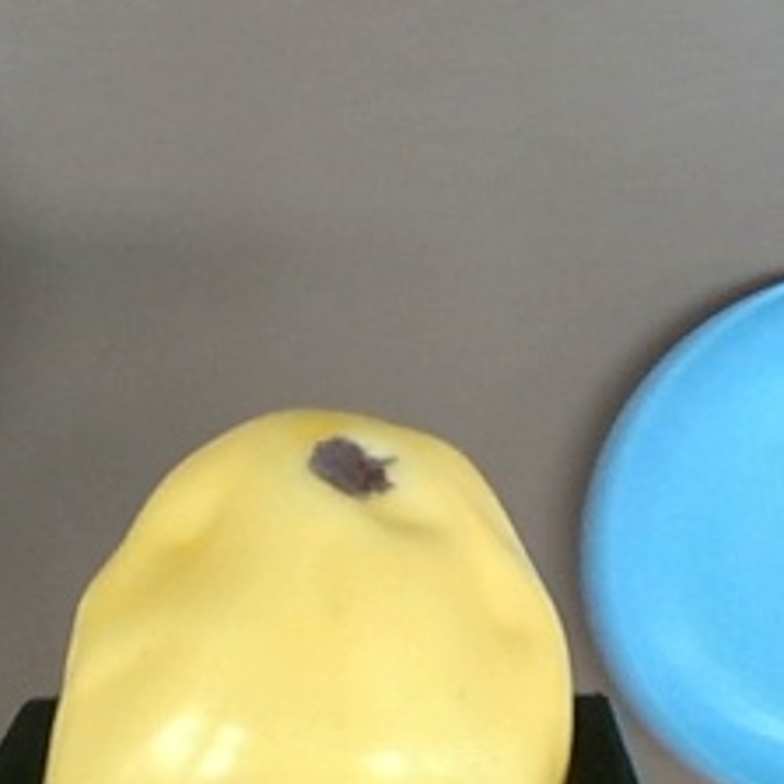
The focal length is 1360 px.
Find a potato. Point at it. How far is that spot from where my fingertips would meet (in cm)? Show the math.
Where the fingertips would meet: pixel (318, 757), depth ≈ 16.4 cm
Potato: pixel (299, 764), depth ≈ 12.2 cm
Forward = object depth - fingertip depth = 12.2 - 16.4 = -4.2 cm
Right of the fingertips ≈ 0.1 cm
Down from the fingertips ≈ -1.4 cm
Distance = sqrt(forward^2 + right^2 + down^2) = sqrt((-4.2)^2 + 0.1^2 + (-1.4)^2) = 4.4 cm
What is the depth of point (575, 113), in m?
0.47
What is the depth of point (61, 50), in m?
0.48
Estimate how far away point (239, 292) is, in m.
0.48
